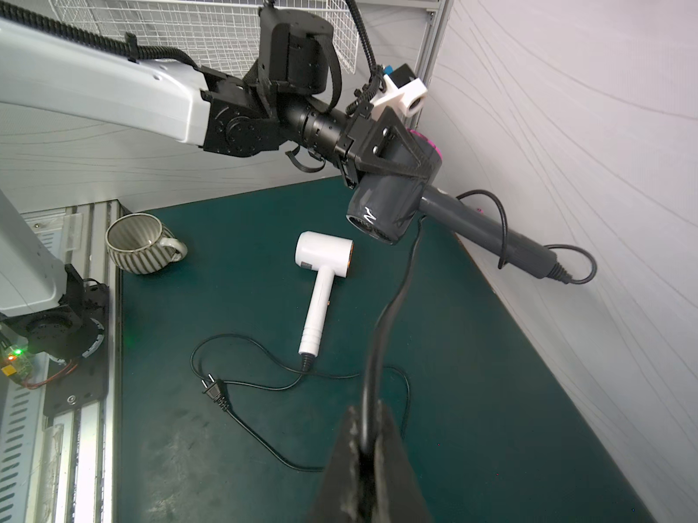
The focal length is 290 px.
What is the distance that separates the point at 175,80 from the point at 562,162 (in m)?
0.570

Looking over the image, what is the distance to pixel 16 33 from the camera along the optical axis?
0.201 m

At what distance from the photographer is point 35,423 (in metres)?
0.452

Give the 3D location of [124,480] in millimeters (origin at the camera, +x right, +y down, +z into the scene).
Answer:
(-310, 282, 429)

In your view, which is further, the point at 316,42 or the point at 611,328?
the point at 611,328

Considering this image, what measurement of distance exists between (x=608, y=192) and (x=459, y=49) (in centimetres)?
42.2

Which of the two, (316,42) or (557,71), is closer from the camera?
(316,42)

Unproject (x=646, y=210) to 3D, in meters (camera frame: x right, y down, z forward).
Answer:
(0.427, -0.068, 0.400)

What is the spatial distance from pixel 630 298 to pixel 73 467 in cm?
85.3

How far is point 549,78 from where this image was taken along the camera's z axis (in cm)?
47.3

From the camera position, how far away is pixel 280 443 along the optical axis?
47.2 centimetres

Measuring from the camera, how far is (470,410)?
533mm

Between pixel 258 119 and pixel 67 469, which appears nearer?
pixel 258 119

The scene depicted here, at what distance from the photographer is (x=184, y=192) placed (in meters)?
0.729

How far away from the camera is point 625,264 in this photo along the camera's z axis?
0.441 m

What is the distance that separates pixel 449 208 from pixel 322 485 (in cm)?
27.8

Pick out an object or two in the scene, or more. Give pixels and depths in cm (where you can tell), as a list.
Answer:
- handle (472, 219): 30.4 cm
- cord (390, 307)
- striped mug (137, 244): 58.4 cm
- grey hair dryer (386, 204): 28.9 cm

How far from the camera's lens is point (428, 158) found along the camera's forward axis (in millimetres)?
297
